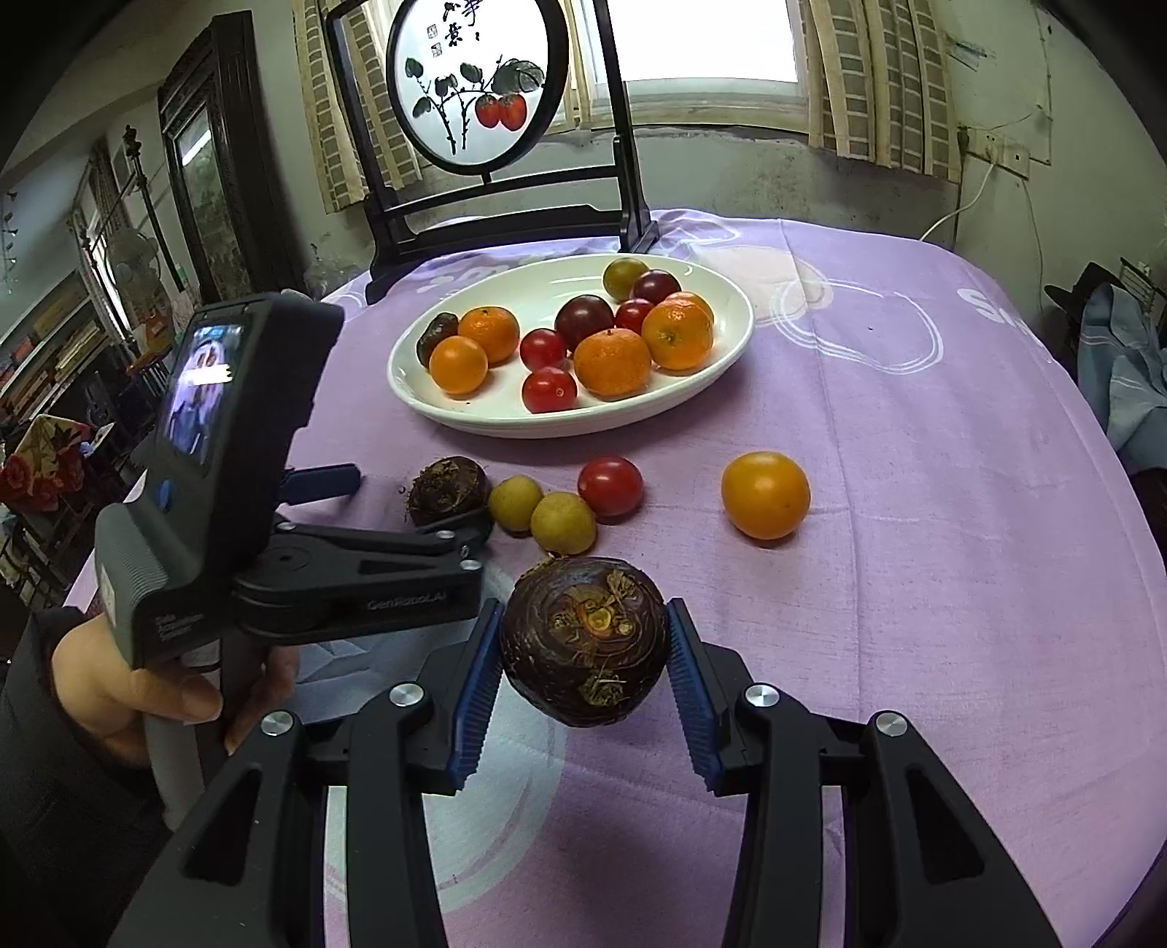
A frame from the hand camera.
Question: Rotating the image by a half turn, which half holds the orange fruit located at (764, 495), left or right? Return JSON.
Answer: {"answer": "left"}

Question: Which border of the frame, right or left, lies furthest from the orange fruit located at (764, 495)? Return JSON.
Answer: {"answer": "left"}

